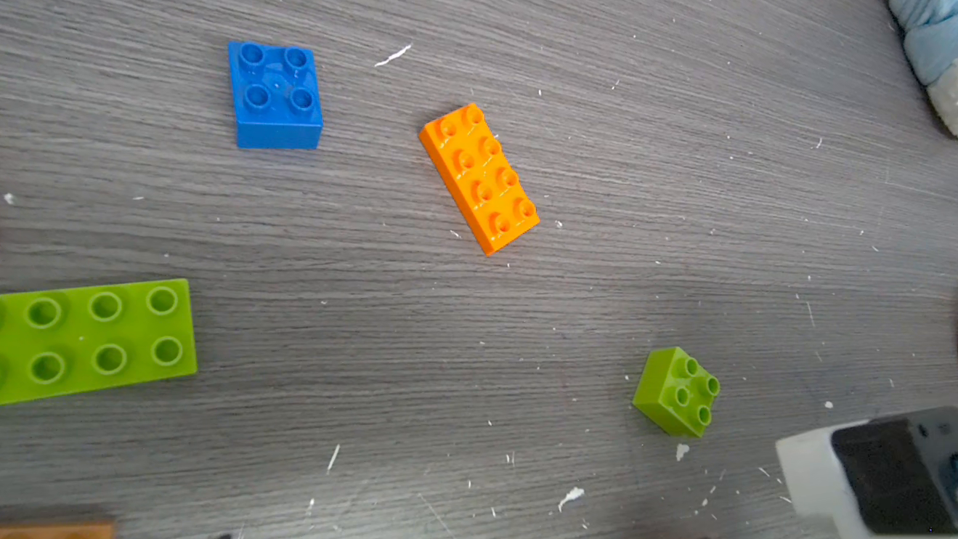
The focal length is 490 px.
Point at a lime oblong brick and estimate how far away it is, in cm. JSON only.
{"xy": [77, 340], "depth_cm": 15.4}
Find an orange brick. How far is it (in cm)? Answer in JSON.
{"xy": [464, 149], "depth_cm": 22.9}
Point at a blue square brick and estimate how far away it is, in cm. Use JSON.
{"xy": [271, 73], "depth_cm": 18.8}
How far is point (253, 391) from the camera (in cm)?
18.1
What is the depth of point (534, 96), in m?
0.27
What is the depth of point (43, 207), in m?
0.17
